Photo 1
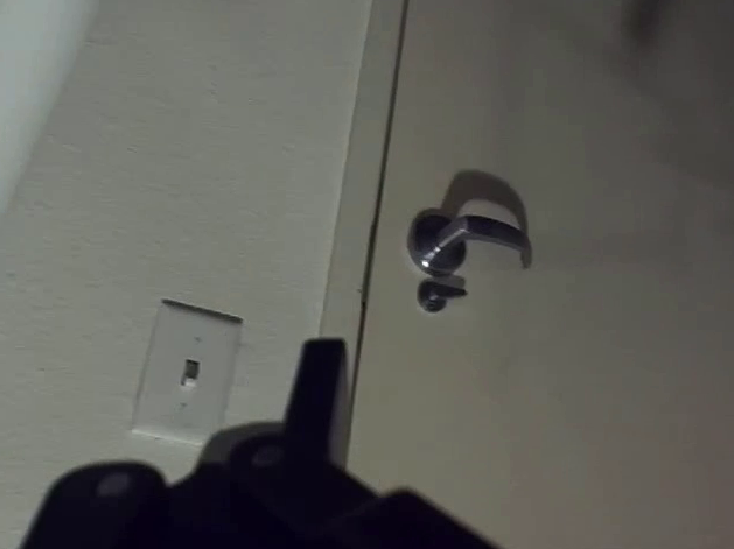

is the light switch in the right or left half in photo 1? left
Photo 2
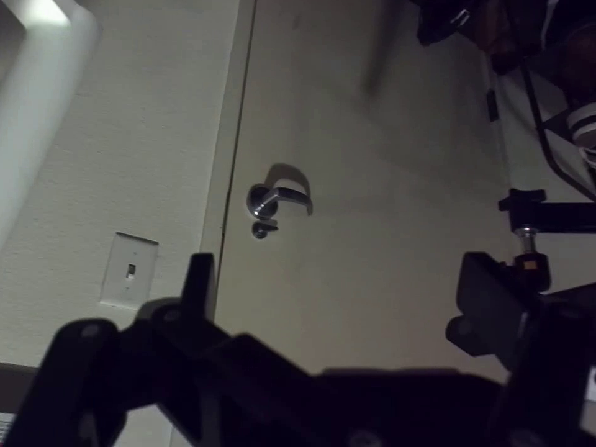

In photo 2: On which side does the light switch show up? left
